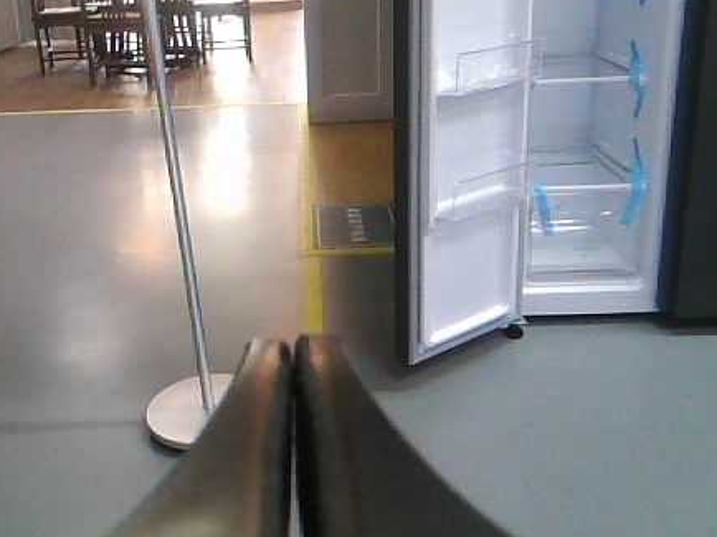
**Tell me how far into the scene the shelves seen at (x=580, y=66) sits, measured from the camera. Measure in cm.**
I'd say 240.8 centimetres.

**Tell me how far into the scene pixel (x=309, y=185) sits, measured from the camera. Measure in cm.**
I'd say 335.2 centimetres.

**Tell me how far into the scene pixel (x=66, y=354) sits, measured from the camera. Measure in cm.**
I'd say 208.5 centimetres.

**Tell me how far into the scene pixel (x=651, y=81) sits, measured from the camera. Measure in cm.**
I'd say 204.5 centimetres.

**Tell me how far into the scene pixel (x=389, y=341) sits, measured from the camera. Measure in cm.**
I'd say 210.7 centimetres.

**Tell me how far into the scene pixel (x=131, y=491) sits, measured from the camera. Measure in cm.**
I'd say 158.1 centimetres.

